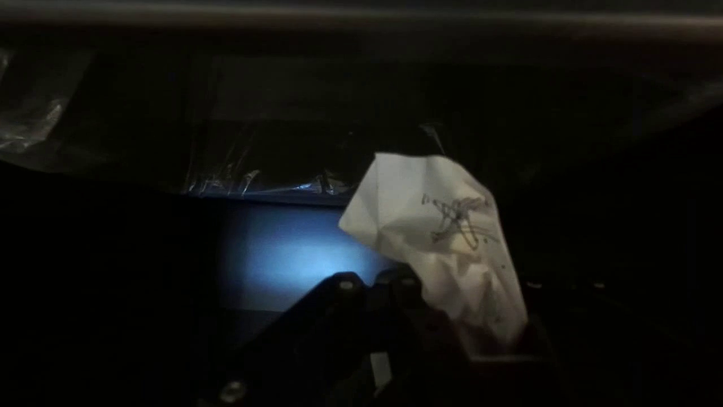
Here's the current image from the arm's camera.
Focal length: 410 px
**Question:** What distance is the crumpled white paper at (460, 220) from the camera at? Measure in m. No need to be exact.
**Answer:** 0.13

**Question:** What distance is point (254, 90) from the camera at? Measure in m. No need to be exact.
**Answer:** 0.47

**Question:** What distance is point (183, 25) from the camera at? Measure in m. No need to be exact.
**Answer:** 0.09

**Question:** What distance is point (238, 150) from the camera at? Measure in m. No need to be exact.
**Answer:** 0.47

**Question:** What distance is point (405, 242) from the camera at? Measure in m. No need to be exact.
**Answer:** 0.14

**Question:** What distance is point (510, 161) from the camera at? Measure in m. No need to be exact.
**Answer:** 0.36

